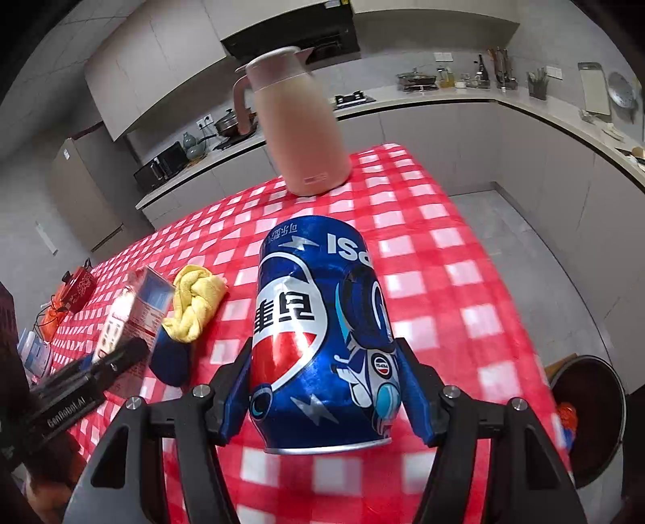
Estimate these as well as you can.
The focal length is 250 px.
Query: Tell me the distance from the viewpoint to the can.
A: 77 mm
B: 38 mm
Result: A
Query: Planning a pinch grasp on the can: how wide is it?
A: 253 mm
B: 60 mm
C: 123 mm
Result: B
